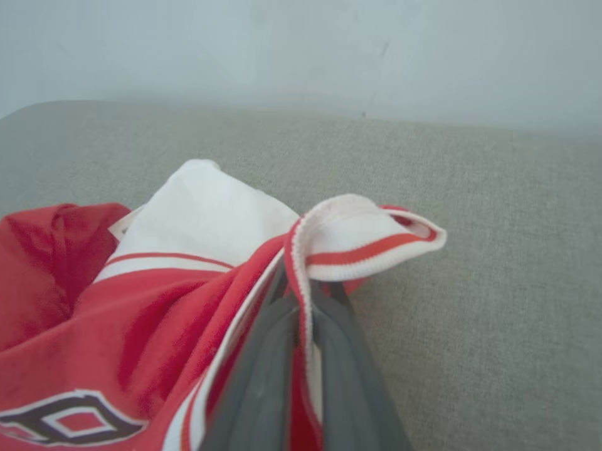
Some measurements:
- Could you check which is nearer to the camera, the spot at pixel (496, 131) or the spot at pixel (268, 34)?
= spot at pixel (496, 131)
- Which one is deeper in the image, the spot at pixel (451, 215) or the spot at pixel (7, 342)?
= spot at pixel (451, 215)
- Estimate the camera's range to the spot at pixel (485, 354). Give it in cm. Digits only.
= 14.2
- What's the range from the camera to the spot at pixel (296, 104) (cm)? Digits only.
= 46.2
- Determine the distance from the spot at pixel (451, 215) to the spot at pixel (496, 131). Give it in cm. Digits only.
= 11.1
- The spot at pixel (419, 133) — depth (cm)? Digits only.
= 26.9
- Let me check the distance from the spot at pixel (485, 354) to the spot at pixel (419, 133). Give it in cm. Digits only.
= 19.4
